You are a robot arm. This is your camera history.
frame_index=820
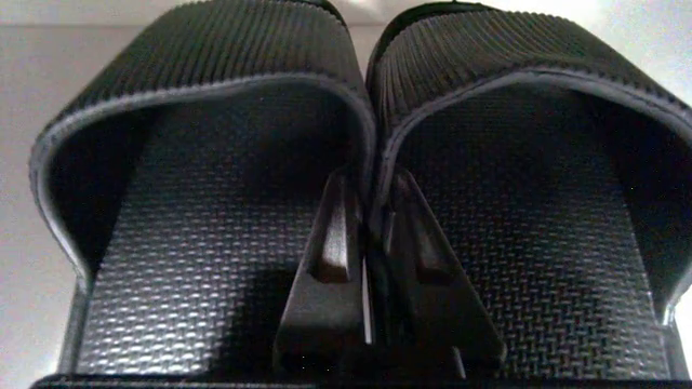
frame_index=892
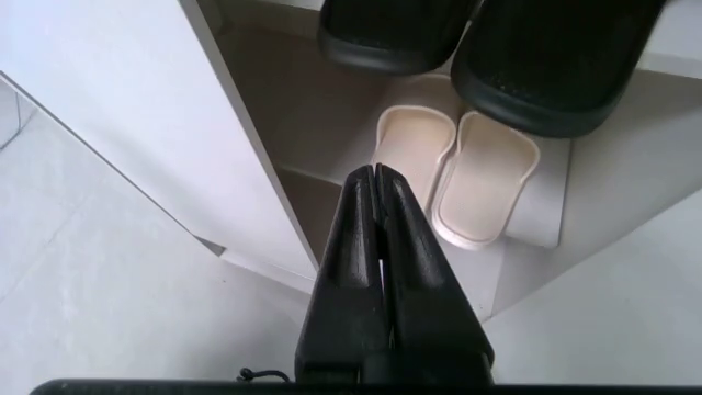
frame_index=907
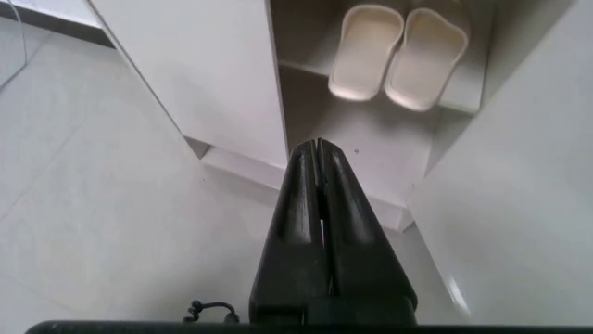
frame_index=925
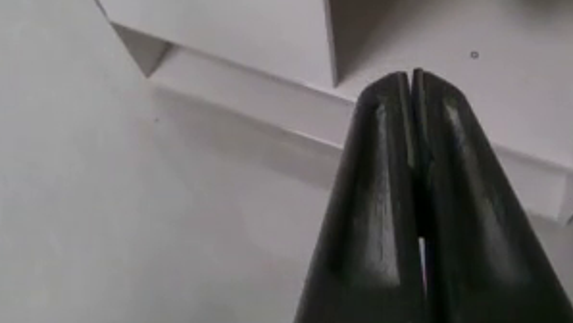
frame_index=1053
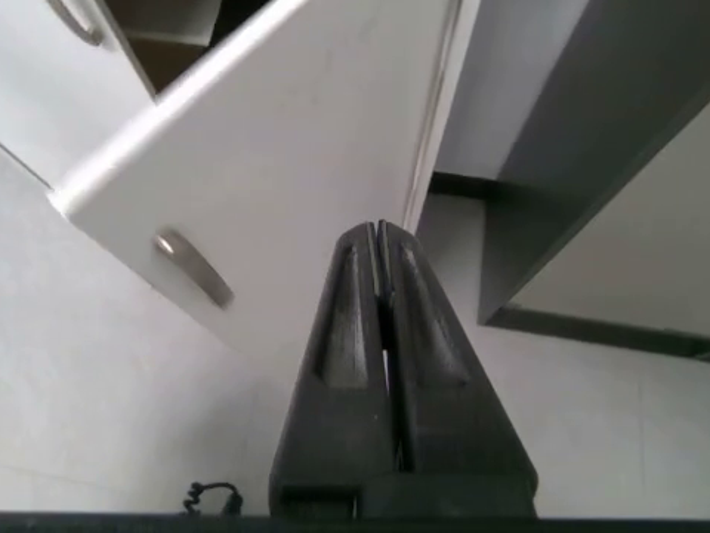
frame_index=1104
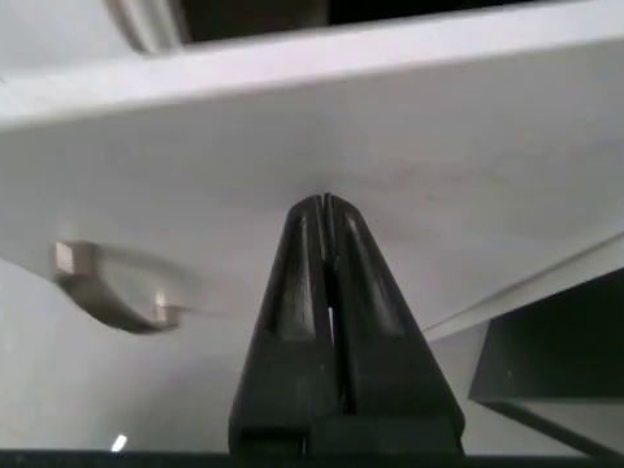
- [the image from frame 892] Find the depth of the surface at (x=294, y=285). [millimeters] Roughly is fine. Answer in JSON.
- {"answer_mm": 719}
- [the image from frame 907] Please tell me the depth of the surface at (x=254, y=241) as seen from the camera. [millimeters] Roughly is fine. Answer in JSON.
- {"answer_mm": 730}
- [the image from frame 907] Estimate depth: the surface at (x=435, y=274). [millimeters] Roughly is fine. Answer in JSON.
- {"answer_mm": 651}
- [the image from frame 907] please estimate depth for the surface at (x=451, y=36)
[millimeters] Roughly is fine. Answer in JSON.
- {"answer_mm": 412}
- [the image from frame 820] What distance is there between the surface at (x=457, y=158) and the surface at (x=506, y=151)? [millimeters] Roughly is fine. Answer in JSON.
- {"answer_mm": 32}
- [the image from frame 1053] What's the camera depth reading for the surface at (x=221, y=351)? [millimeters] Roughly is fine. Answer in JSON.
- {"answer_mm": 1064}
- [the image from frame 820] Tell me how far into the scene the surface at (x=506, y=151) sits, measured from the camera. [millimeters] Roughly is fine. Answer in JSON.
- {"answer_mm": 220}
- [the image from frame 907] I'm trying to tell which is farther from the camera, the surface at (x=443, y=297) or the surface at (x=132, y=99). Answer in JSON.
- {"answer": "surface at (x=132, y=99)"}
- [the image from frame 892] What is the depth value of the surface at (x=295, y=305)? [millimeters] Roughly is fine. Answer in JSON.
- {"answer_mm": 711}
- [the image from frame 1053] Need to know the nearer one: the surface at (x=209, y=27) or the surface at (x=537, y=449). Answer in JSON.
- {"answer": "surface at (x=209, y=27)"}
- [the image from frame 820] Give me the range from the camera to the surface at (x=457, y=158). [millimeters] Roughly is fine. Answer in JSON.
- {"answer_mm": 216}
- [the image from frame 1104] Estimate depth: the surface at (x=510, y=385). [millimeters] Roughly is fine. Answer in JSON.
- {"answer_mm": 765}
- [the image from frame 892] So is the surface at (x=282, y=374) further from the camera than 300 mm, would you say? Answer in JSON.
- {"answer": true}
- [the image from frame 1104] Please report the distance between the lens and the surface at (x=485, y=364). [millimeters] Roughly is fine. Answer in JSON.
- {"answer_mm": 902}
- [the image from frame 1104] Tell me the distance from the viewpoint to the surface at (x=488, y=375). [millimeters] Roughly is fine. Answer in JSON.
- {"answer_mm": 867}
